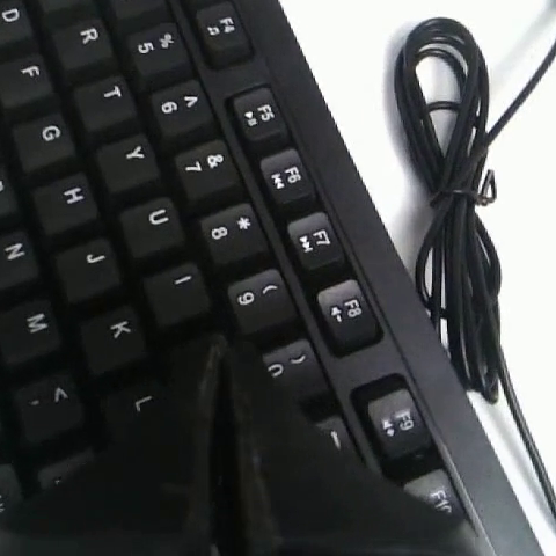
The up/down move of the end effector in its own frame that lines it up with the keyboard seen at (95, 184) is 3.8 cm up.
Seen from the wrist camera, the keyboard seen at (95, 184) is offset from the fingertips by 3.2 cm to the left.
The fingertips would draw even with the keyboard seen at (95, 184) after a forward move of 4.6 cm.
